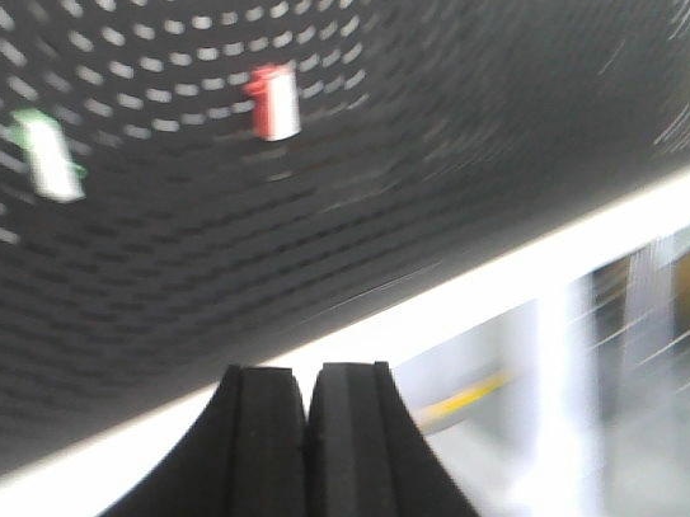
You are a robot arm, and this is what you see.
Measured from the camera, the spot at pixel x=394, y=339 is 457 millimetres away.
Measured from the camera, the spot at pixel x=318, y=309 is 434 millimetres away.
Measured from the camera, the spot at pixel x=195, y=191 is 355 millimetres away.
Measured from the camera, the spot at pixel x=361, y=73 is 393 millimetres away.
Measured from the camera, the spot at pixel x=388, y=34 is 394 millimetres away.
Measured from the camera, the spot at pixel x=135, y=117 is 323 millimetres away.
